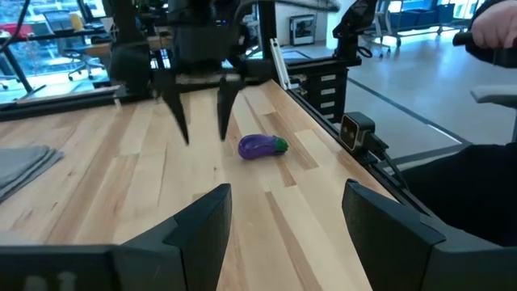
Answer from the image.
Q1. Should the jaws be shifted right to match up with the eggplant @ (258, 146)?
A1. No

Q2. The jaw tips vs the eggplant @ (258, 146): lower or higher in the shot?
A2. Lower.

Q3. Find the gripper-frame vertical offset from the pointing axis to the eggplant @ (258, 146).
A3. 0.08 meters down.

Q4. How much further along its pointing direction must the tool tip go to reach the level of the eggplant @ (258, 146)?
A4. Approximately 0.28 meters.

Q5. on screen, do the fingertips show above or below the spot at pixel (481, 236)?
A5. Above.

